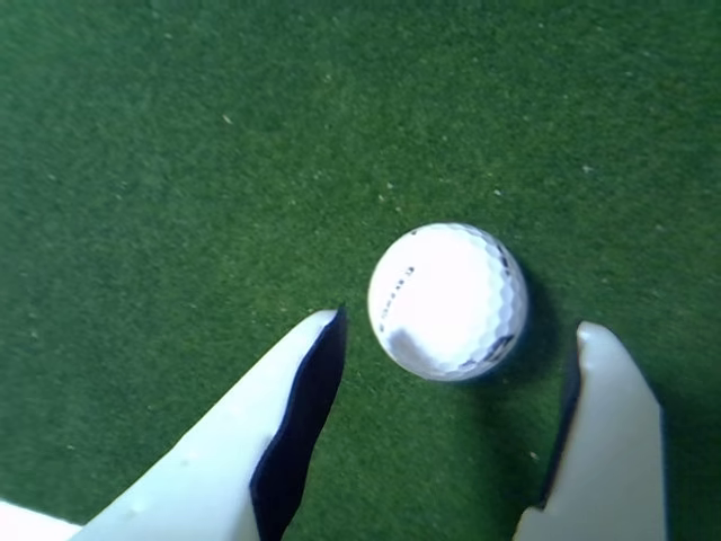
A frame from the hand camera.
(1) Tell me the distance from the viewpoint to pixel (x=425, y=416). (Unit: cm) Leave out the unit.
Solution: 14.6
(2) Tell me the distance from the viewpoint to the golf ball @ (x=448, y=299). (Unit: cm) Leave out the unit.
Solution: 11.0
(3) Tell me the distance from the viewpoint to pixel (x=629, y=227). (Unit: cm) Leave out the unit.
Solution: 12.4
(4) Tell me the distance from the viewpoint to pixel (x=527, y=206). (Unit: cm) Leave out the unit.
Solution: 12.9
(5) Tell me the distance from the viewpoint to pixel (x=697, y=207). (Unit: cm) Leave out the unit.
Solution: 11.9
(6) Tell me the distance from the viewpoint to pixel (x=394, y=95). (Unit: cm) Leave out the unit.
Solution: 12.7
